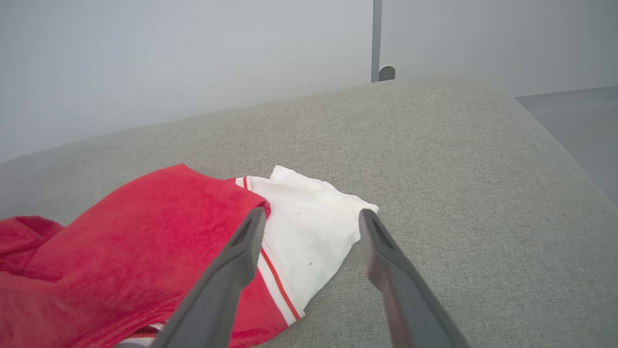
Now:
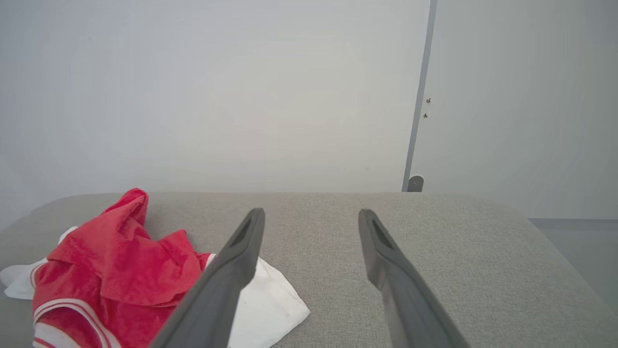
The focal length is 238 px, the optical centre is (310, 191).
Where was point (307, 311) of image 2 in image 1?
hidden
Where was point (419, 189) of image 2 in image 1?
[391, 82]
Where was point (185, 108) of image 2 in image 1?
[86, 23]
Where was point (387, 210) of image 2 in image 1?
[348, 105]
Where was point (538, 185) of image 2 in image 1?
[519, 58]
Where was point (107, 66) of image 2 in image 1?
out of view
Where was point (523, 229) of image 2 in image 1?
[501, 101]
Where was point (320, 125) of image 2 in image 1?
[260, 13]
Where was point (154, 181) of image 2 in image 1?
[90, 127]
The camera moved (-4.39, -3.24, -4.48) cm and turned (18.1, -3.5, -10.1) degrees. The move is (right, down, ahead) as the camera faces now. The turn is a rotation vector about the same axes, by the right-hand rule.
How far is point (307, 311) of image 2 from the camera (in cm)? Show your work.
In image 1: hidden, so can't triangulate
Depth: about 25.9 cm
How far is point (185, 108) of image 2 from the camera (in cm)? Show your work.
In image 1: (86, 23)
Lens distortion: too large to triangulate
Depth: about 60.2 cm
